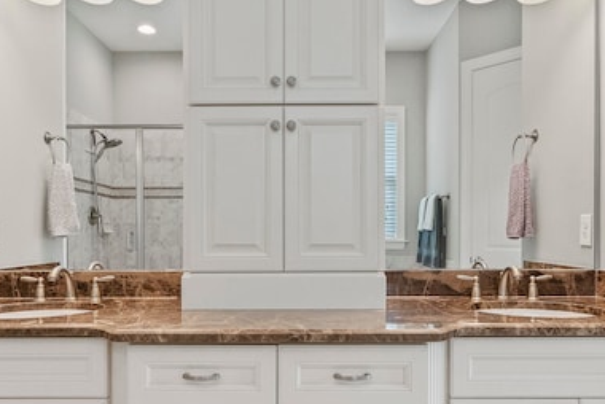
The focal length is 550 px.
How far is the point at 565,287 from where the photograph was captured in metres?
2.12

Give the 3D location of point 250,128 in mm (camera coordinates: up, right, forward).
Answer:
(245, -175, 1846)

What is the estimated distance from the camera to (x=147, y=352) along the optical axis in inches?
54.1

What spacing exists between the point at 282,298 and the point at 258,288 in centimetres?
9

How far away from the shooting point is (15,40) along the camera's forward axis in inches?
82.9

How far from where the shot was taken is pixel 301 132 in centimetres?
185

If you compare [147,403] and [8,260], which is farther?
[8,260]

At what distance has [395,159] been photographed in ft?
6.62

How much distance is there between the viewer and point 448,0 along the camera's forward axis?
2143mm

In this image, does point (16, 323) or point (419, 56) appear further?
point (419, 56)

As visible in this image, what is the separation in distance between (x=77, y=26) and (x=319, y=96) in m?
1.00

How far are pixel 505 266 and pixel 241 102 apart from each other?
3.78ft

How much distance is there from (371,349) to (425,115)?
1.00 m

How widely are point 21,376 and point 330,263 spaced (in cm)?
97

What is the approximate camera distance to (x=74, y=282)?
6.71 ft

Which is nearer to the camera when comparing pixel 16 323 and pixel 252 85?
pixel 16 323

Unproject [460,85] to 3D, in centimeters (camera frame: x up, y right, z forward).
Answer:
(43, 59, 210)

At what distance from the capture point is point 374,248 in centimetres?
183

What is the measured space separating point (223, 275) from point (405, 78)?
978 mm

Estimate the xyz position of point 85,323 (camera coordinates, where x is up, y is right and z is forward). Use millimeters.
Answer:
(-340, -607, 1482)

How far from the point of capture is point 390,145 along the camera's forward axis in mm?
2016
